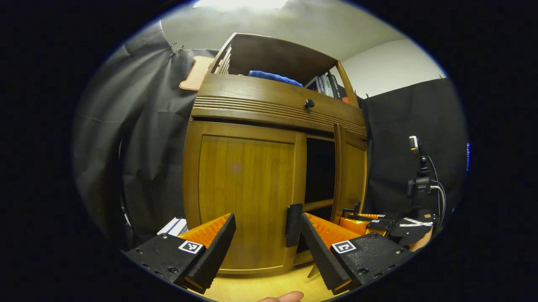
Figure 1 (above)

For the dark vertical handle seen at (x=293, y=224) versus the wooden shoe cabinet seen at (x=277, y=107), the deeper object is the wooden shoe cabinet.
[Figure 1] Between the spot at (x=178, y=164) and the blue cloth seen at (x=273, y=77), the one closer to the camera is the blue cloth seen at (x=273, y=77).
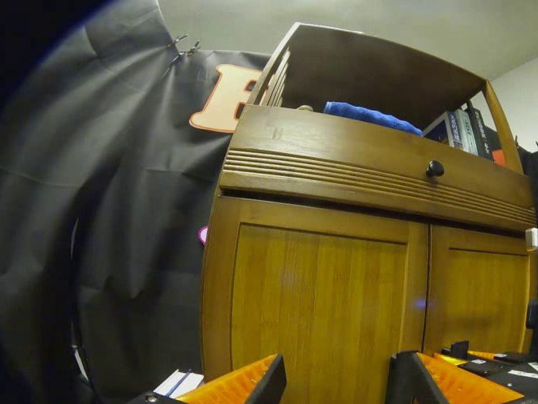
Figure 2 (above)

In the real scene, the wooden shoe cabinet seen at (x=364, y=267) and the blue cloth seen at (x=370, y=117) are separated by 26.7 cm, point to point.
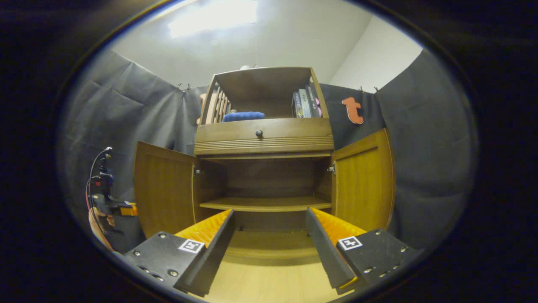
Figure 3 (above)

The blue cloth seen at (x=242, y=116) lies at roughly 54.0 cm from the camera.
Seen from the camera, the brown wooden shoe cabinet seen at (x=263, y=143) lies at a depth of 48.4 cm.
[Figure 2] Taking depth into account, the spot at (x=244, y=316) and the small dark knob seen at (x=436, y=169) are 31.8 cm apart.
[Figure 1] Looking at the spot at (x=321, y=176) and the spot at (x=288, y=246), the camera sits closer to the spot at (x=288, y=246).
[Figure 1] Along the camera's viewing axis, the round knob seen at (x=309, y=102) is 30.7 cm out.
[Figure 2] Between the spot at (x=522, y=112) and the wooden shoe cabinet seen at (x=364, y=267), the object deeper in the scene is the spot at (x=522, y=112).
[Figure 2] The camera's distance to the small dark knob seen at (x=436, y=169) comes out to 28.5 cm.
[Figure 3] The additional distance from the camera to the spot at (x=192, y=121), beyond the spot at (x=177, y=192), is 53.3 cm.
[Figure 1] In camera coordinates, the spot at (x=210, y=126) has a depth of 24.9 cm.
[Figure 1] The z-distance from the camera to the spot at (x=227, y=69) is 61.5 cm.
